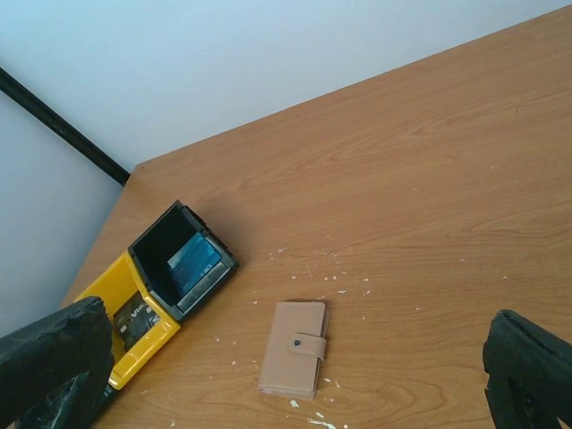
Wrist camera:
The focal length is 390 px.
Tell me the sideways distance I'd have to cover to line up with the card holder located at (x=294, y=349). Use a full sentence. Measured sideways from the fingers, the position of the card holder is 6 mm left.
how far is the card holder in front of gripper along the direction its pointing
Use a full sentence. For the fingertips to be even with the card holder, the arm must advance 246 mm.
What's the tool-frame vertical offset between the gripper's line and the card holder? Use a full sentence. From the hand camera's perspective, the card holder is offset from the gripper centerline by 306 mm down.
